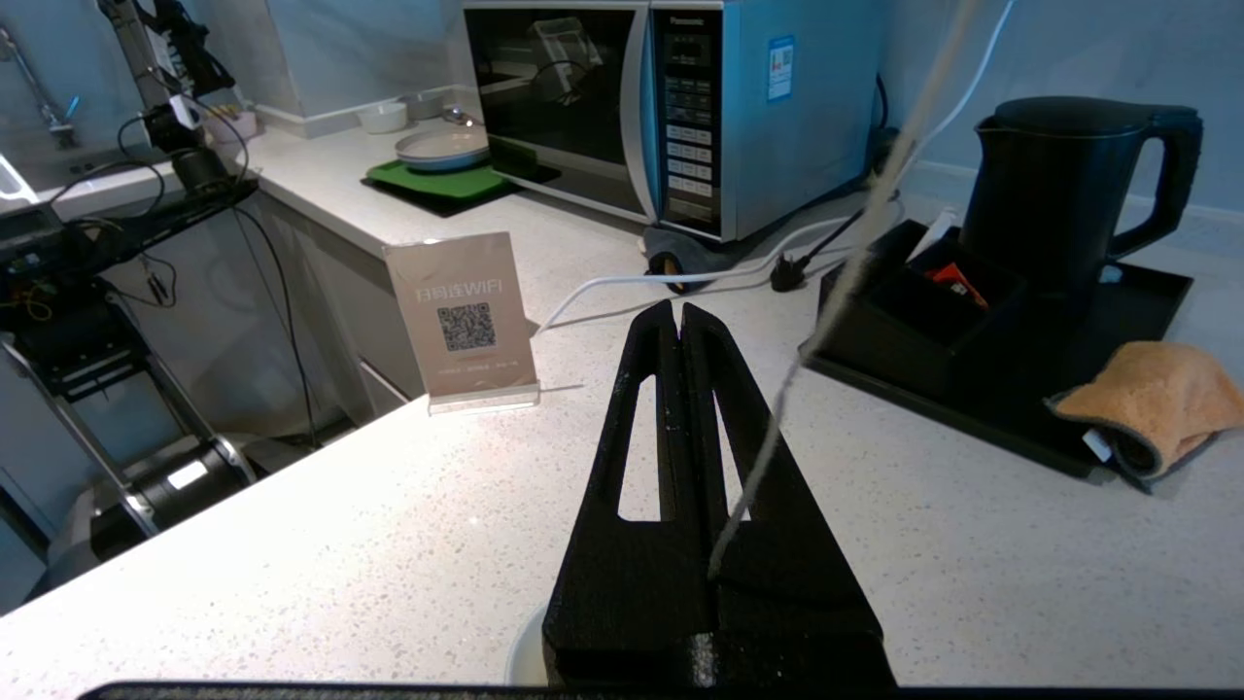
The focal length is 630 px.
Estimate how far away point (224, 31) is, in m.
1.558
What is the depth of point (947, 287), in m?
0.542
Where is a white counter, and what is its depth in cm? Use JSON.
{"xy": [292, 555], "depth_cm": 44.9}
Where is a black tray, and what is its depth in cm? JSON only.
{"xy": [972, 409], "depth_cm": 50.0}
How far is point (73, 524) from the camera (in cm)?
133.9
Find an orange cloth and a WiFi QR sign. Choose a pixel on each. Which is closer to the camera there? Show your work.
Orange cloth: at (1157, 399), depth ≈ 44.1 cm
WiFi QR sign: at (465, 322), depth ≈ 54.4 cm
Compare the depths: 44.1 < 54.4
Closer to the camera: orange cloth
